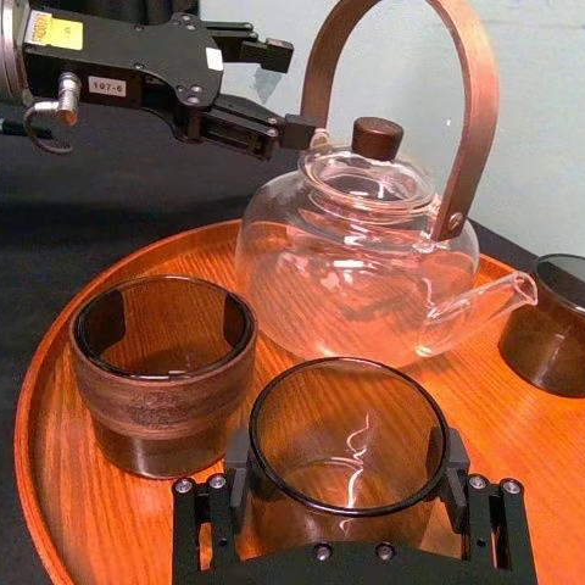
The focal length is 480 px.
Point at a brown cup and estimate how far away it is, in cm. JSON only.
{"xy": [162, 344], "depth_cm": 23.2}
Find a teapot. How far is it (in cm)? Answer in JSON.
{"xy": [357, 258], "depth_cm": 23.4}
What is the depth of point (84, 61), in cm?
23.9
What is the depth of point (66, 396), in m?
0.223
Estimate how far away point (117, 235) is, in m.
0.362
